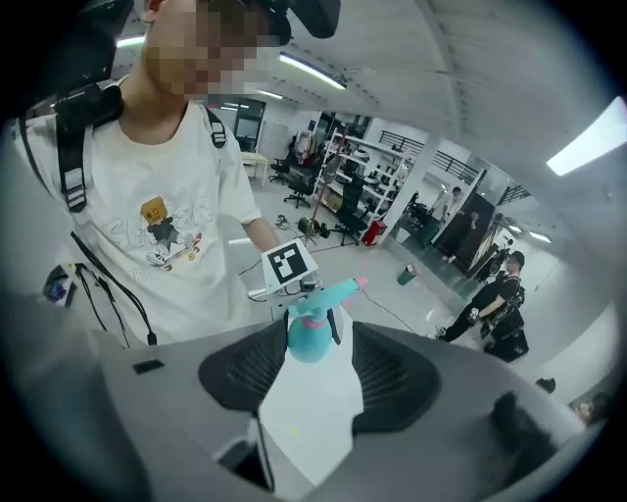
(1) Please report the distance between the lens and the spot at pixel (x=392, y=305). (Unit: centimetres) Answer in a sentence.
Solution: Relative to the camera, the spot at pixel (x=392, y=305) sits at a depth of 205.8 centimetres.
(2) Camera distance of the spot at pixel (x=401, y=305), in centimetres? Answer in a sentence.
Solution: The spot at pixel (x=401, y=305) has a depth from the camera of 210.4 centimetres.
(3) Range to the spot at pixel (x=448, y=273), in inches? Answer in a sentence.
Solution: The z-distance from the camera to the spot at pixel (x=448, y=273) is 124.9 inches.
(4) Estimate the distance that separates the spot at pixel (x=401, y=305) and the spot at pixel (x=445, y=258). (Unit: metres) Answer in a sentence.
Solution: From the spot at pixel (x=401, y=305) to the spot at pixel (x=445, y=258) it is 2.899 metres.
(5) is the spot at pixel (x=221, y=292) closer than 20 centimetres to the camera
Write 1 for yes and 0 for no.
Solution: 0
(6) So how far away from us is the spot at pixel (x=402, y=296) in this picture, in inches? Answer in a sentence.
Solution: The spot at pixel (x=402, y=296) appears at a camera distance of 89.0 inches.
